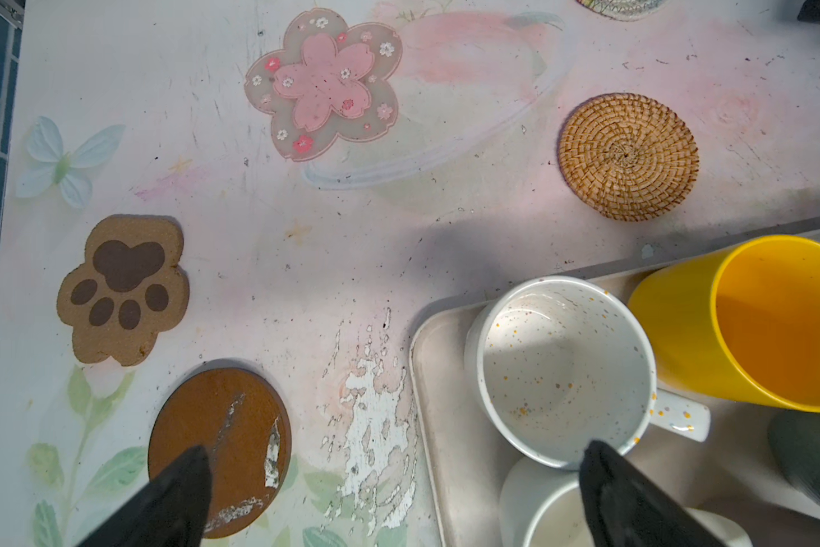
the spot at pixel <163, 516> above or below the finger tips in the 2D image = below
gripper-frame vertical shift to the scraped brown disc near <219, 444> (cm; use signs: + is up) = -17.5
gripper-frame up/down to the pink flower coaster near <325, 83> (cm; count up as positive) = 4.2
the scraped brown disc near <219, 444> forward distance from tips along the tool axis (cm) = 12.4
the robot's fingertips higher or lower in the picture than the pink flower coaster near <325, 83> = lower
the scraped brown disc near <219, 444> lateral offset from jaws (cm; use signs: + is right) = -13.4
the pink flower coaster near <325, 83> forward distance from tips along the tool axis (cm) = 31.7
